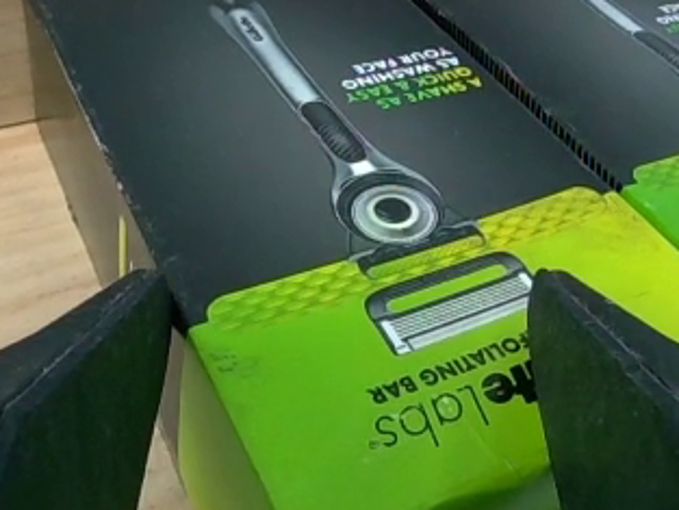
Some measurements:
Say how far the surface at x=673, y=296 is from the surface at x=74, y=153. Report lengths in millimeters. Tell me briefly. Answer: It comes to 141 mm.
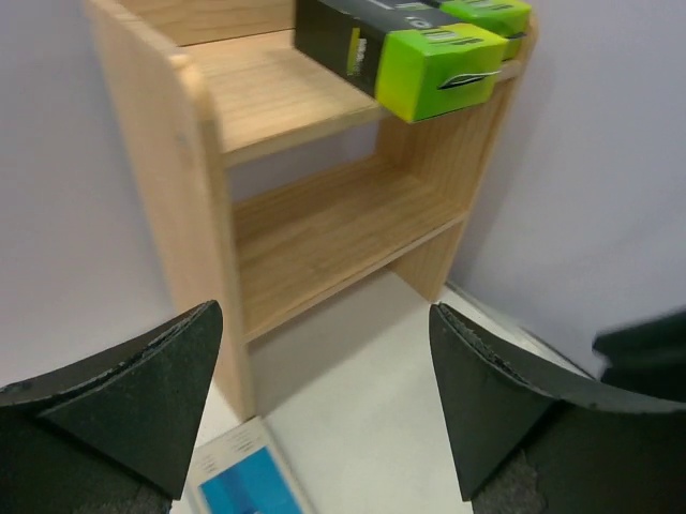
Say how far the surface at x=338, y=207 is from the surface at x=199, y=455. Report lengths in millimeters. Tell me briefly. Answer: It comes to 370 mm.
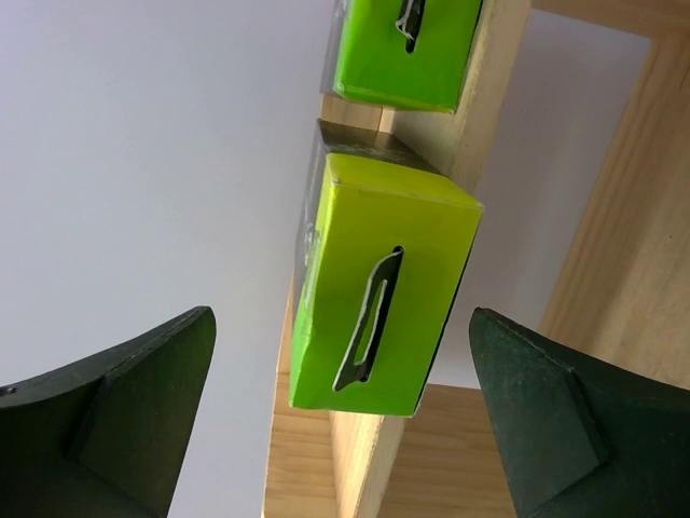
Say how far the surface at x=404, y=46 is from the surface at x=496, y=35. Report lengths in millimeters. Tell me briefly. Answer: It comes to 37 mm.
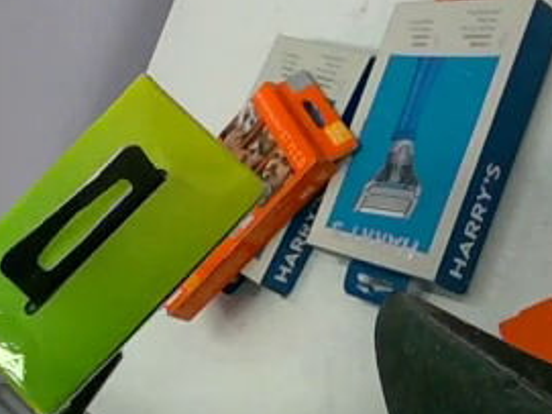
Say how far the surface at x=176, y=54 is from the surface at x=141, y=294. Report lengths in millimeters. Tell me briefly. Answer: It comes to 643 mm.
